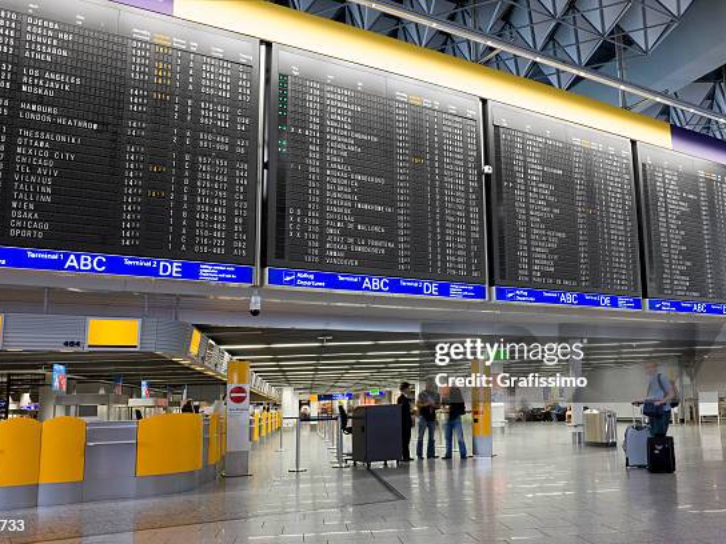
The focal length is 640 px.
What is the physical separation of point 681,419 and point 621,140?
15882 millimetres

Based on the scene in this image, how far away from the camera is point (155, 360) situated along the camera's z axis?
1120 cm

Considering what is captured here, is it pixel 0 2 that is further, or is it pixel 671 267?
pixel 671 267

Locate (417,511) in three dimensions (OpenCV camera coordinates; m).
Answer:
(0.47, 2.08, 5.61)

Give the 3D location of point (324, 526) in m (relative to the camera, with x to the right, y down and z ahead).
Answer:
(-0.30, 1.98, 5.01)

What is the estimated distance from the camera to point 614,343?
12.9m

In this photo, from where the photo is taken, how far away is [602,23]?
12.1 metres

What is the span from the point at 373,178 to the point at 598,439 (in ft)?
31.3

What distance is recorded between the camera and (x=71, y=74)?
6781 mm

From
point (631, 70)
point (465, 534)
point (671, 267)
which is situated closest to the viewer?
point (465, 534)

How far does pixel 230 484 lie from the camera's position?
27.6ft

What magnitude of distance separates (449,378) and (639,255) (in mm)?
4042

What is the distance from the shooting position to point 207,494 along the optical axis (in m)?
7.40

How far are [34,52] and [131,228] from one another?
2.07 meters

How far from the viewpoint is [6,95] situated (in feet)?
21.1

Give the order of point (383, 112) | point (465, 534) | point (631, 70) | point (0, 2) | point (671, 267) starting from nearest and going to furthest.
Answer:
point (465, 534), point (0, 2), point (383, 112), point (671, 267), point (631, 70)

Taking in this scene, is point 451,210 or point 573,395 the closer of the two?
point 451,210

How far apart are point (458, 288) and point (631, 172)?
4218 millimetres

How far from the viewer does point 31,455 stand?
6685mm

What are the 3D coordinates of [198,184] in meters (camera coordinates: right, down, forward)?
(-1.87, -0.99, 7.26)

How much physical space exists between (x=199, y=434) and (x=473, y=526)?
4466mm

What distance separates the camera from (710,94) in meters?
16.7
